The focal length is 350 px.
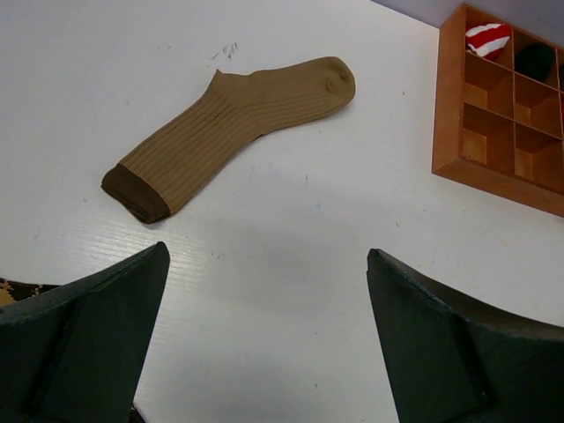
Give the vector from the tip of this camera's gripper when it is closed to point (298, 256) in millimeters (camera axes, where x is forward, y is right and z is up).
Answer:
(230, 25, -30)

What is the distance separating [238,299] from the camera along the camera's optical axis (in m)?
0.35

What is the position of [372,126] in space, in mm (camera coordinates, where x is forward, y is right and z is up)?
(452, 120, 115)

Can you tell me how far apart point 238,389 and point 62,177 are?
0.27 m

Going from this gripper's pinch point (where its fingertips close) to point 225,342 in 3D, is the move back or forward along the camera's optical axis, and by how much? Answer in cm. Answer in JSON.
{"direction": "forward", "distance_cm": 18.7}

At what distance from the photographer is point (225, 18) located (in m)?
0.44

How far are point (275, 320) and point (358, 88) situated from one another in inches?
12.54

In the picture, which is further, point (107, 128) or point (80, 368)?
point (107, 128)

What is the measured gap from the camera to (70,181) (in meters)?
0.34

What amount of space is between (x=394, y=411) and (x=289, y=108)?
0.36 m

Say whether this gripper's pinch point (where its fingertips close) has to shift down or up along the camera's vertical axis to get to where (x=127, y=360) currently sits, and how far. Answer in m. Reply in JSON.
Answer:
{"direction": "down", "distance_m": 0.030}

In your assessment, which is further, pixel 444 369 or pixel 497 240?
pixel 497 240

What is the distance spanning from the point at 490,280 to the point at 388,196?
173mm

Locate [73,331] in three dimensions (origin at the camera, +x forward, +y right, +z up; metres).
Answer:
(0.082, -0.050, -0.028)

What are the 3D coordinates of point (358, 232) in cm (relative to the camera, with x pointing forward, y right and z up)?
(40.6, 9.1, -2.2)

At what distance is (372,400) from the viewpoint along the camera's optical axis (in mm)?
359

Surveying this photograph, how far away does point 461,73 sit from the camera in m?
0.46

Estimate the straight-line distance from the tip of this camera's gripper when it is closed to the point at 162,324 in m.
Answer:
0.22

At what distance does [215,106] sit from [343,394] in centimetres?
33.7

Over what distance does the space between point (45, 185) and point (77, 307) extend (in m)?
0.31

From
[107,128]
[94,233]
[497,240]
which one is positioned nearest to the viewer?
[94,233]

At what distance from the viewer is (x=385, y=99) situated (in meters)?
0.47

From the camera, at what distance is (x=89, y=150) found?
0.35 m

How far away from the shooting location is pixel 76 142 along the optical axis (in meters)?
0.35

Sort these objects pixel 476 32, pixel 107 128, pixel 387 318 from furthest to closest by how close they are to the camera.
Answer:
pixel 476 32 > pixel 107 128 > pixel 387 318

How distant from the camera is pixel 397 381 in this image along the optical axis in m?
0.11

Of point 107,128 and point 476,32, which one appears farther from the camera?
point 476,32
